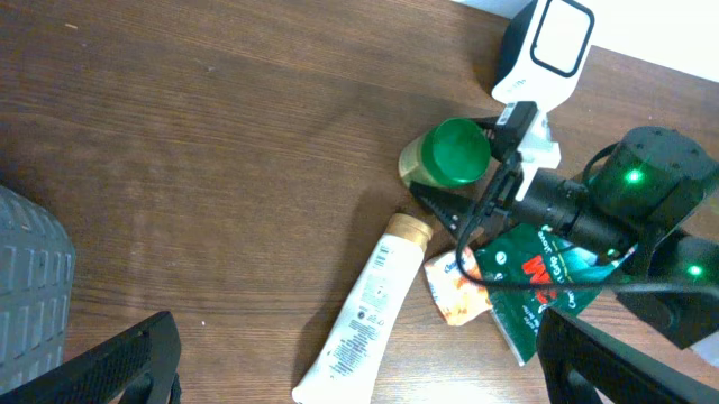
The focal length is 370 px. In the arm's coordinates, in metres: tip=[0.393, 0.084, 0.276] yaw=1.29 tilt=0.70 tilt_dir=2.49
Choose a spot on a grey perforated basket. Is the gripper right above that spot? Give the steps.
Grey perforated basket: pixel (36, 246)
Going straight down, the gripper lands at: (274, 287)
Offset right in the image ≈ -0.154 m
Offset up in the image ≈ 0.029 m
Image right, in the arm's axes = (cos(yaw), sin(yaw)) = (cos(1.29), sin(1.29)) = (0.277, 0.961)
Image up, in the arm's axes = (-sin(yaw), cos(yaw)) = (-0.961, 0.277)
Move = offset right × image right + offset up × image up = -0.154 × (0.277, 0.961) + 0.029 × (-0.961, 0.277) = (-0.071, -0.140) m
New position = tip + move = (0.393, 0.084) + (-0.071, -0.140) = (0.322, -0.056) m
Distance to move = √((-0.071)² + (-0.140)²) = 0.157 m
Lined up (within 0.02 m)? 0.157 ≥ 0.02, so no
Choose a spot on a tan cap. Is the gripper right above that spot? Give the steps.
Tan cap: pixel (408, 228)
Going straight down, the gripper lands at: (274, 287)
Offset right in the image ≈ 0.126 m
Offset up in the image ≈ 0.060 m
Image right, in the arm's axes = (cos(yaw), sin(yaw)) = (cos(1.29), sin(1.29)) = (0.277, 0.961)
Image up, in the arm's axes = (-sin(yaw), cos(yaw)) = (-0.961, 0.277)
Move = offset right × image right + offset up × image up = 0.126 × (0.277, 0.961) + 0.060 × (-0.961, 0.277) = (-0.023, 0.138) m
New position = tip + move = (0.393, 0.084) + (-0.023, 0.138) = (0.370, 0.222) m
Distance to move = √((-0.023)² + 0.138²) = 0.140 m
Lined up (within 0.02 m)? 0.140 ≥ 0.02, so no
